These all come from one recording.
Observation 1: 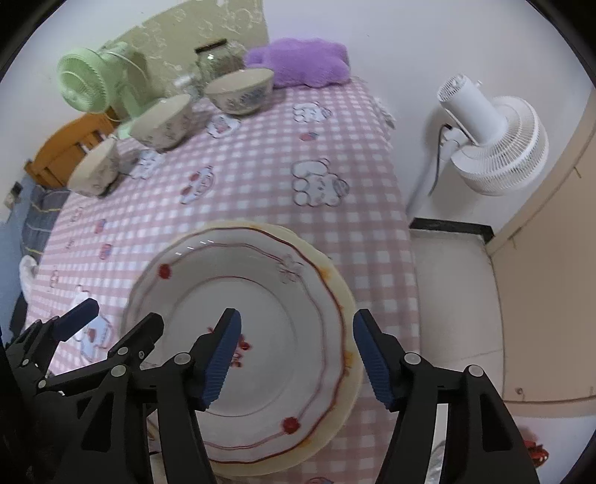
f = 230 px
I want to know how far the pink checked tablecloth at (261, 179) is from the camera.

0.268 meters.

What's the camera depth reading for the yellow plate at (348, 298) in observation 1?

0.145 meters.

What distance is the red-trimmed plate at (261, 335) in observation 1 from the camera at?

0.162 meters.

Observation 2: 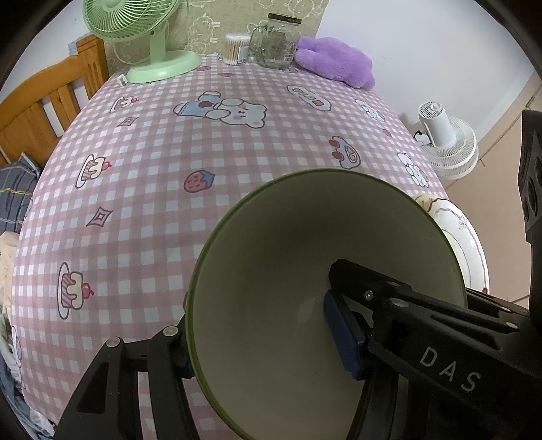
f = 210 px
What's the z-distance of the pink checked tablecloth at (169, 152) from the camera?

0.199 meters.

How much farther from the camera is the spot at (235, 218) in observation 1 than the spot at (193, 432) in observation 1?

0.203 meters.

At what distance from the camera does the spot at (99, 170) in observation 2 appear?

0.171 meters.

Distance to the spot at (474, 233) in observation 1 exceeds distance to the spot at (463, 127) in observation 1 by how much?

0.625 meters.

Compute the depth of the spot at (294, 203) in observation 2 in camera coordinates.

0.092 meters.

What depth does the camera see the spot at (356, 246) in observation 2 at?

0.113 meters.

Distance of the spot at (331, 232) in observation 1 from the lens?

0.225 meters.

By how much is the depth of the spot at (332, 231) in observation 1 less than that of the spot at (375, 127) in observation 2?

0.099 meters.

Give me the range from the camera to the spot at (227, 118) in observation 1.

0.353 meters.

